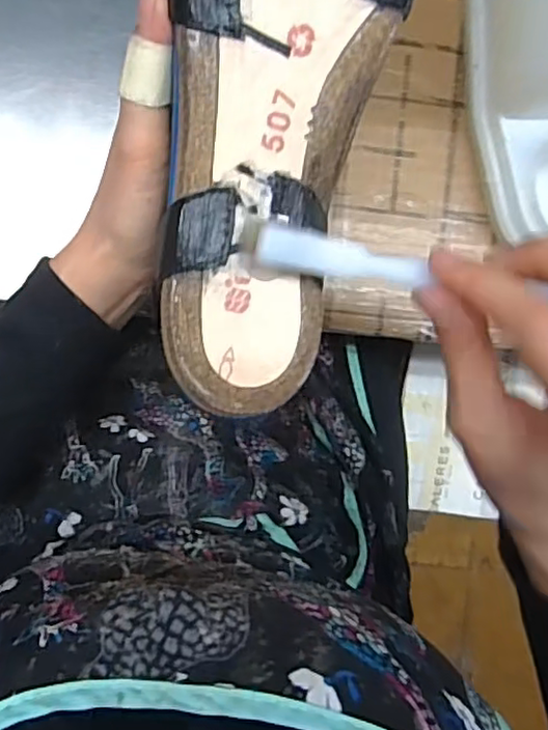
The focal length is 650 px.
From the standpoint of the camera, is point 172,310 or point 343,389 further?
point 343,389

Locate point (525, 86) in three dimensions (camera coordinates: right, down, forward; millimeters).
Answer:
(123, -141, 343)

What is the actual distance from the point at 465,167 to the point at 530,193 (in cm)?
4.4

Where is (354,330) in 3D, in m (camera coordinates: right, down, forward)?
(0.044, -0.022, 0.393)

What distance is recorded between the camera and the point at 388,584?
0.426m

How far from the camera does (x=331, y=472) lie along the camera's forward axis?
0.461m

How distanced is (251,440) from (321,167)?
0.704 feet

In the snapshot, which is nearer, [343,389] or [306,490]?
[306,490]

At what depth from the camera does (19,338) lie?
278 millimetres

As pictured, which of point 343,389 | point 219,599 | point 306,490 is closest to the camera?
point 219,599

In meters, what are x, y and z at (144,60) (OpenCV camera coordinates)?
(-0.048, -0.111, 0.229)

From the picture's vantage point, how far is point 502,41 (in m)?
0.361

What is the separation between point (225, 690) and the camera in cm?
19.7

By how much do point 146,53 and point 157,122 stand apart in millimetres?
24

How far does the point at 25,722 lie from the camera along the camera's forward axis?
17.2 centimetres

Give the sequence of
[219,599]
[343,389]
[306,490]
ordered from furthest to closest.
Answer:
[343,389] → [306,490] → [219,599]

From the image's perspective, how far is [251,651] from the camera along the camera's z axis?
207mm

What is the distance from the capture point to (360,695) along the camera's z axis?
21.3 cm

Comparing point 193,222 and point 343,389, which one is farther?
point 343,389

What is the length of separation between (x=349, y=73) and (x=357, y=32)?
1.3 centimetres

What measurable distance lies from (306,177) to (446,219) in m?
0.175

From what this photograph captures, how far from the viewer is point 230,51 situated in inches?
8.58

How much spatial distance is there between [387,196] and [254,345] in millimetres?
186
